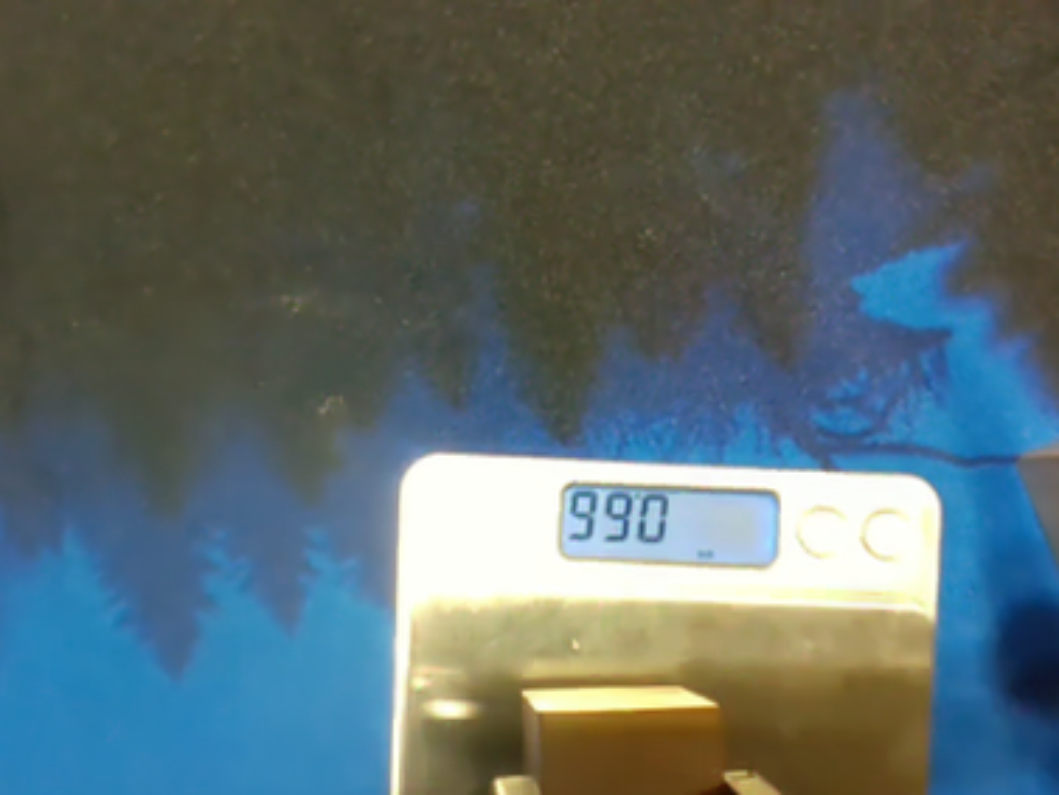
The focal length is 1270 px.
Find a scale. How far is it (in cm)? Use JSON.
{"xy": [720, 580], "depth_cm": 24.8}
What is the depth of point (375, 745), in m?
0.258
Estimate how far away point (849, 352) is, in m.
0.258
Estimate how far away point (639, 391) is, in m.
0.258
